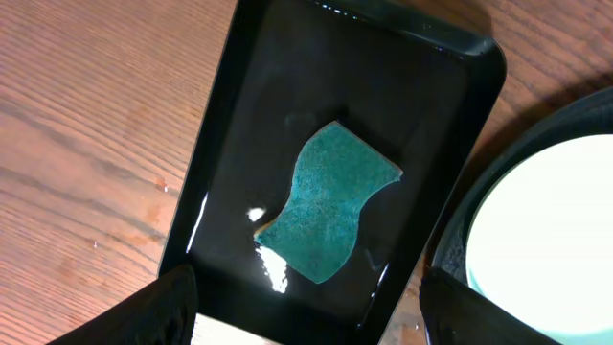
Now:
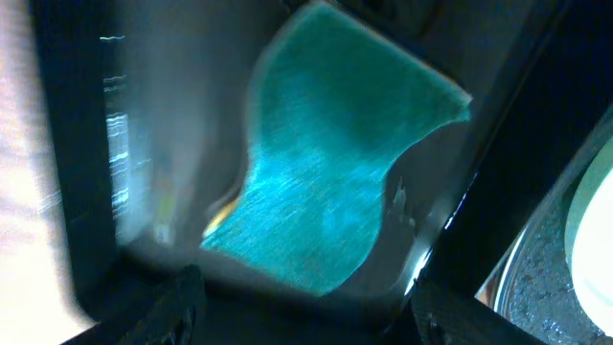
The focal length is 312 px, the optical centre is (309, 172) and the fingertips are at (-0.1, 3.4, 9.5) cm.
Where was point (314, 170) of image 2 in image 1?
[323, 201]
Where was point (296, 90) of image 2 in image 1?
[319, 159]
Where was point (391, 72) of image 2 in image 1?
[365, 156]
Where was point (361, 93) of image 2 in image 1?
[350, 164]
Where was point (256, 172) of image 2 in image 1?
[292, 200]
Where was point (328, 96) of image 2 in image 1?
[334, 163]
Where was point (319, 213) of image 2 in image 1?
[322, 227]
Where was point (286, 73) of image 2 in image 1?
[316, 150]
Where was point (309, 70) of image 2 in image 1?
[327, 151]
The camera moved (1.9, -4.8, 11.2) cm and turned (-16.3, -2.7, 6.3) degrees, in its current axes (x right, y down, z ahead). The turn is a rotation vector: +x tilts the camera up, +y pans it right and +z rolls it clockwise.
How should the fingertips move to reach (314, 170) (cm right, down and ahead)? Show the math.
Same point in image 1: (323, 201)
Lens distortion: small
Corrected for the turn = (323, 201) rotated by (16.3, 2.7, -6.3) degrees = (336, 109)
Disparity in y = 109 - 170 = -61 px
Pixels from centre = 109 - 172 = -63 px
Depth = (focal length * move down - pixels from centre * move ahead) / disparity = (312 * (-4.8) - (-63) * 11.2) / (-61) = (-1497.6 - (-705.6)) / (-61) = -792 / (-61) = 13.0 cm
Right of the camera = (x - centre x) * depth / focal length = (314 - 309) * 13.0 / 312 = 0.2 cm
Down from the camera = (y - centre y) * depth / focal length = (170 - 172) * 13.0 / 312 = -0.1 cm
Offset = (right, down, depth) - fingertips = (0.2, -0.1, 13.0) - (-0.1, 3.4, 9.5) = (0.3, -3.5, 3.5) cm
Would the fingertips close on that exact spot? no
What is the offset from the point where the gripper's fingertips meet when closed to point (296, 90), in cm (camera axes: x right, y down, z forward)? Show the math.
Same point in image 1: (319, 159)
Lens distortion: small
Corrected for the turn = (319, 159) rotated by (16.3, 2.7, -6.3) degrees = (328, 65)
Disparity in x = 328 - 296 = 32 px
Pixels from centre = 328 - 309 = 19 px
Depth = (focal length * move right - pixels from centre * move ahead) / disparity = (312 * 1.9 - 19 * 11.2) / 32 = (592.8 - 212.8) / 32 = 380 / 32 = 11.9 cm
Right of the camera = (x - centre x) * depth / focal length = (296 - 309) * 11.9 / 312 = -0.5 cm
Down from the camera = (y - centre y) * depth / focal length = (90 - 172) * 11.9 / 312 = -3.1 cm
Offset = (right, down, depth) - fingertips = (-0.5, -3.1, 11.9) - (-0.1, 3.4, 9.5) = (-0.4, -6.5, 2.4) cm
Would the fingertips close on that exact spot? no
